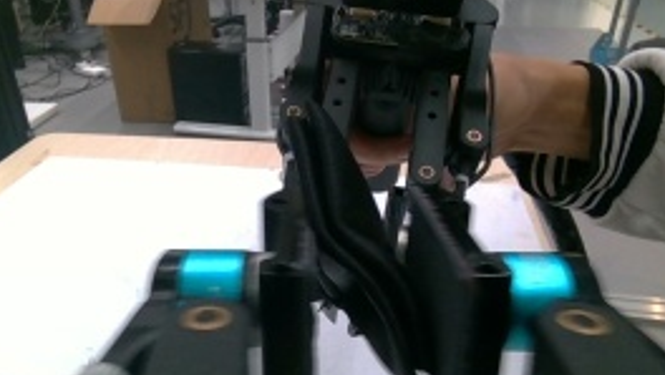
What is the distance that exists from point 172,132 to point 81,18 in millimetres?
1580

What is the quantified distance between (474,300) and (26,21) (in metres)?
3.849

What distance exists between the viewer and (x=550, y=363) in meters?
0.067

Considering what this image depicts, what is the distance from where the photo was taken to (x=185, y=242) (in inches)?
17.91

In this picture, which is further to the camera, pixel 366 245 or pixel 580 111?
pixel 580 111

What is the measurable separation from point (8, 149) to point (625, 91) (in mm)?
1402

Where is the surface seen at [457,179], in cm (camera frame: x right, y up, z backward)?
(4.2, 0.2, -19.0)

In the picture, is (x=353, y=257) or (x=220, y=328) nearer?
(x=220, y=328)

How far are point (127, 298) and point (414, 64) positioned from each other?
0.944 feet

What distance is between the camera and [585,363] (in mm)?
63

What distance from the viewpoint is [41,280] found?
40.6 cm

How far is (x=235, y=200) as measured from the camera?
20.51 inches

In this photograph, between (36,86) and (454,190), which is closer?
(454,190)

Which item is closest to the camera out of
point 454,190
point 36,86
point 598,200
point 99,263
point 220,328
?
point 220,328

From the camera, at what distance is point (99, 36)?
127.75 inches

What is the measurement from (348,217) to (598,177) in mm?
256

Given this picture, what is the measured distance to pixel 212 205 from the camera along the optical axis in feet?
1.676

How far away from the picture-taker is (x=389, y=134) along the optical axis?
226 mm

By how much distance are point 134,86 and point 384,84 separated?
2203 millimetres

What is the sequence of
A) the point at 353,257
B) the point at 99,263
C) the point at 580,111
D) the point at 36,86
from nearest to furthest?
the point at 353,257
the point at 580,111
the point at 99,263
the point at 36,86

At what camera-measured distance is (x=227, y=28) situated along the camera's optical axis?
345.1 centimetres

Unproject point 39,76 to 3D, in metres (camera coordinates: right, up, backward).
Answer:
(-1.545, 0.583, -2.817)

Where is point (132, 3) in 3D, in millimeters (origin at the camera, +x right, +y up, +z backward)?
(-762, 698, -2062)
